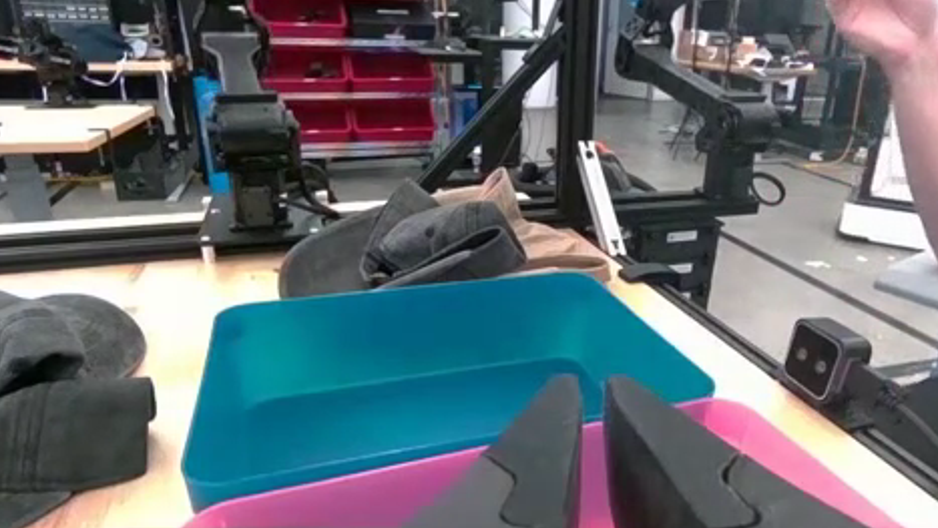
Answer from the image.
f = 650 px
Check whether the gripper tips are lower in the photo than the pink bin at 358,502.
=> No.
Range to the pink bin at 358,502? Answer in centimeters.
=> 27.0cm, roughly.
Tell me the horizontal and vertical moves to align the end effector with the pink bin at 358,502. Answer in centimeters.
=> I'd say 8.4cm to the left and 11.8cm down.
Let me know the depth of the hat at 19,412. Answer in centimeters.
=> Looks like 34.2cm.
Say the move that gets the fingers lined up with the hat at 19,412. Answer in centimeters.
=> Just 28.6cm to the left and 12.0cm down.
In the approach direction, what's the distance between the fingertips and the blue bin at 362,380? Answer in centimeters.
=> The blue bin at 362,380: 32.0cm.
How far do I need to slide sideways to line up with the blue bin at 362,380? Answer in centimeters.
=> Around 13.6cm to the left.
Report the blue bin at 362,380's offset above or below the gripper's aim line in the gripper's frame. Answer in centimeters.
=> Move 16.2cm down.
